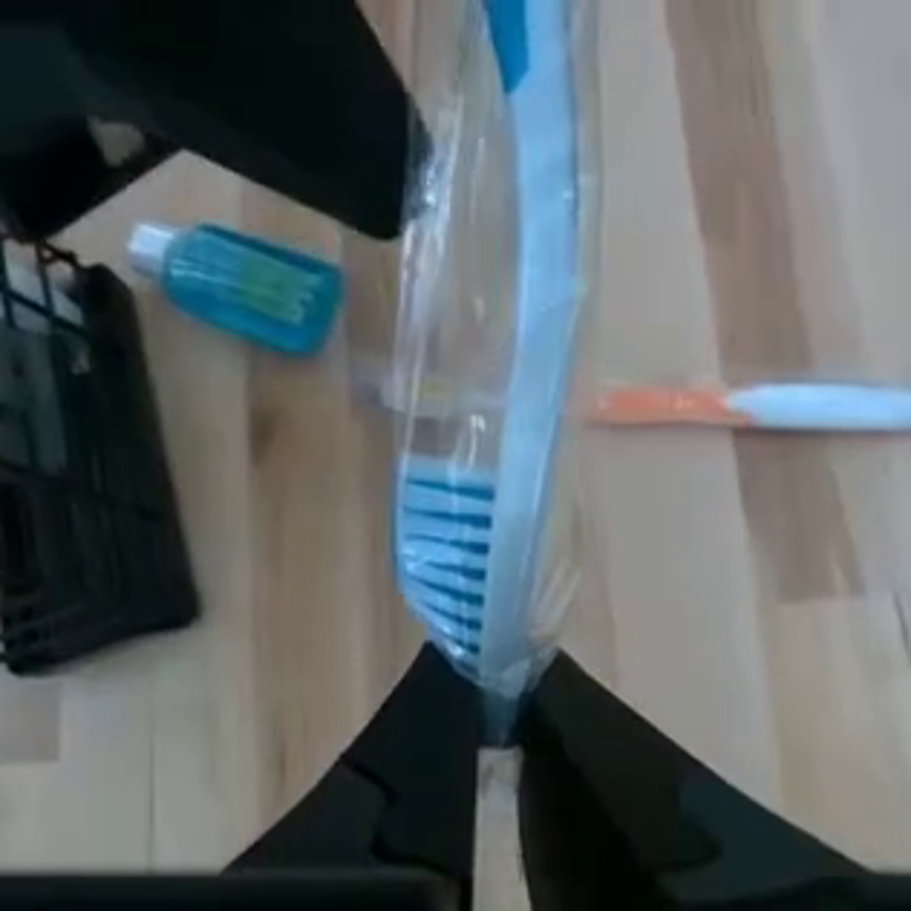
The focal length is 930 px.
[request] Tell me how wide the small blue bottle near (252, 286) is.
[A] 1.6cm [B] 3.5cm
[reply] [B]
